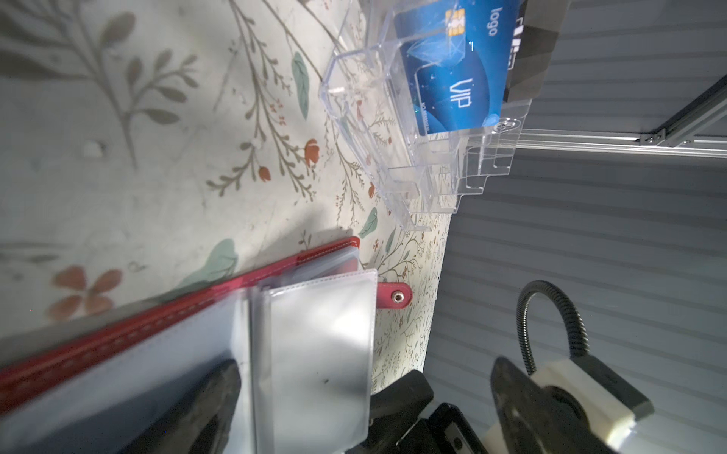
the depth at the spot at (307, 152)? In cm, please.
It's roughly 12cm from the lens.

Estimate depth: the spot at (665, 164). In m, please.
Estimated at 0.61m.

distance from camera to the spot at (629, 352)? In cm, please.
Maybe 58cm.

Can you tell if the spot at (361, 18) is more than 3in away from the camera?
Yes

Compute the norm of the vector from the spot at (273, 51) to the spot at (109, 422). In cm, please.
About 11cm, straight-line.

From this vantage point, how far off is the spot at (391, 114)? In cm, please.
Approximately 20cm.

